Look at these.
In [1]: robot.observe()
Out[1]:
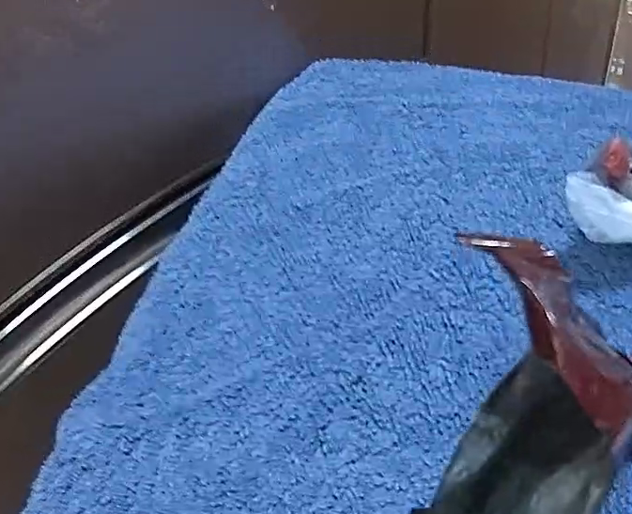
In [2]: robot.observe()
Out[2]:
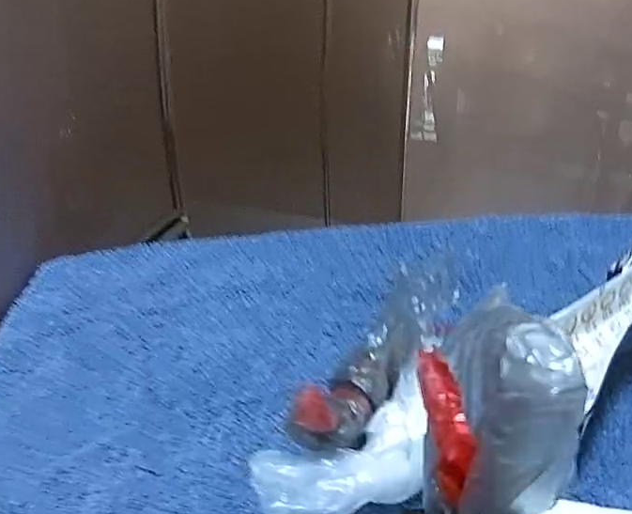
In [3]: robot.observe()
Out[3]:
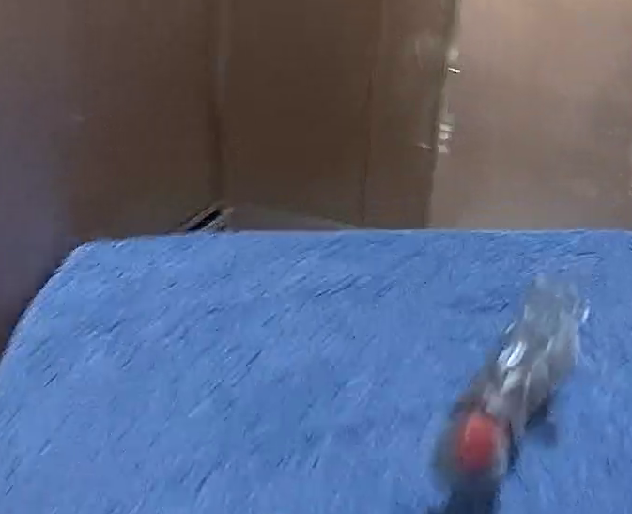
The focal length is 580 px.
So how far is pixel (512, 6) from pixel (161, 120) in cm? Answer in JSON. {"value_cm": 66.0}
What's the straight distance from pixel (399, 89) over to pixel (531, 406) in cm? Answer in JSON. {"value_cm": 63.2}
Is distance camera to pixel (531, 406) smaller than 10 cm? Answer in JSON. {"value": false}
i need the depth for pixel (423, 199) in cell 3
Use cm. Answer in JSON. {"value_cm": 100.0}
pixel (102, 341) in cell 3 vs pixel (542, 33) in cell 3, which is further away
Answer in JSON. {"value": "pixel (542, 33) in cell 3"}
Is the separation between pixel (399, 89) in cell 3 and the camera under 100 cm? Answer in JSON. {"value": true}
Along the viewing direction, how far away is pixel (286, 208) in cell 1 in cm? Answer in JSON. {"value_cm": 28.5}
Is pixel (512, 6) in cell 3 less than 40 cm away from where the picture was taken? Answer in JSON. {"value": false}
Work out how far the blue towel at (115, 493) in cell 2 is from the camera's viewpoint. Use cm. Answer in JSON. {"value_cm": 21.9}
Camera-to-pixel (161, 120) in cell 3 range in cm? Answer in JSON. {"value_cm": 38.2}
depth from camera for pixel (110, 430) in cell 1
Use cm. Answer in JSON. {"value_cm": 19.2}
